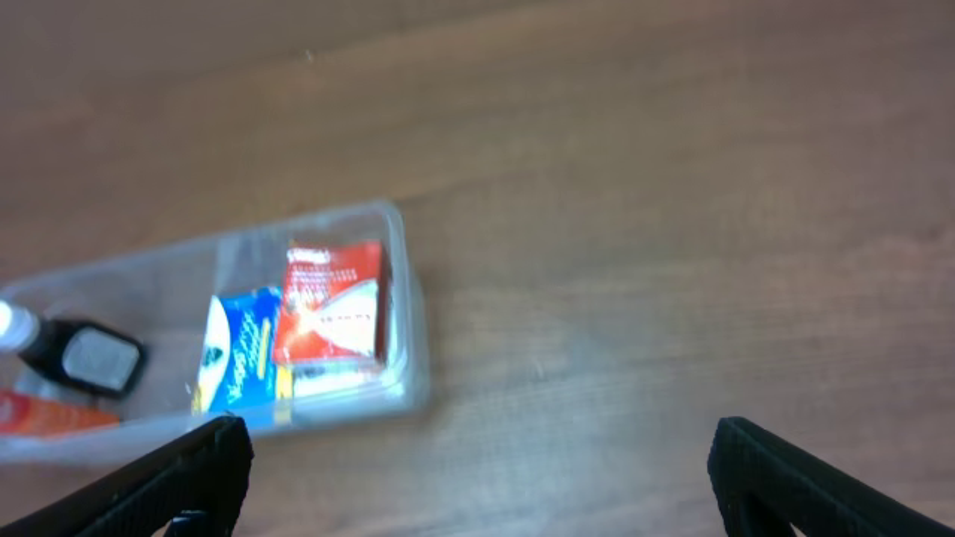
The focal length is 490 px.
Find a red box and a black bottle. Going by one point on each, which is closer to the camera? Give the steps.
Red box: at (330, 330), depth ≈ 32.3 cm
Black bottle: at (81, 355), depth ≈ 36.9 cm
Comparison: 32.3 < 36.9
Closer: red box
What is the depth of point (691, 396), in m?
0.334
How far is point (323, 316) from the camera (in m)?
0.328
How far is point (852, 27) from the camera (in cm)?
46.6
